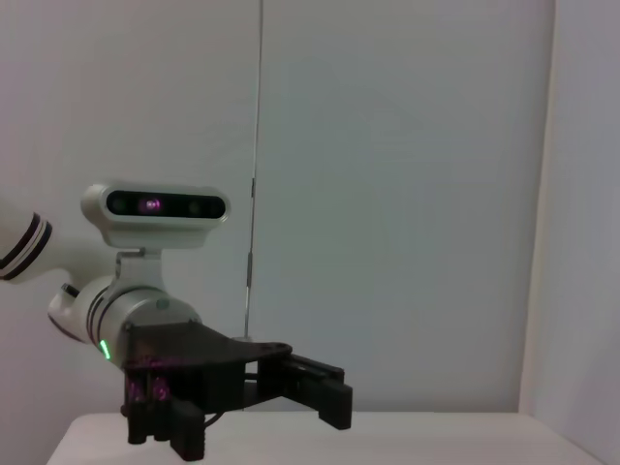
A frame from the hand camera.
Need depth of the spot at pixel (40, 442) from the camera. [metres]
Looks like 0.711 m.
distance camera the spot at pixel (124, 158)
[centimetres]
The depth is 69.9 cm.
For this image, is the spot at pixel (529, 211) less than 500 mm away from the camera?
no
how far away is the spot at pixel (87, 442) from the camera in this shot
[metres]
Somewhere near 0.640 m.
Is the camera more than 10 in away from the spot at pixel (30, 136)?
yes
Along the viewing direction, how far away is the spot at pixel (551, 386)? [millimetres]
Depth: 744 mm.
